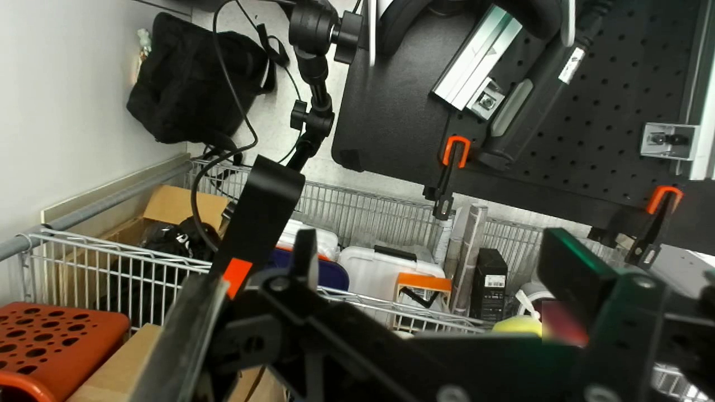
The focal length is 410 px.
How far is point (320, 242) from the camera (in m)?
1.122
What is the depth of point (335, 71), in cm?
128.2
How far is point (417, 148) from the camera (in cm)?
54.9
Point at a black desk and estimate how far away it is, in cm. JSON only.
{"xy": [385, 129], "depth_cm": 54.7}
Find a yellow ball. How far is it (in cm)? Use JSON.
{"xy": [516, 324], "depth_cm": 61.7}
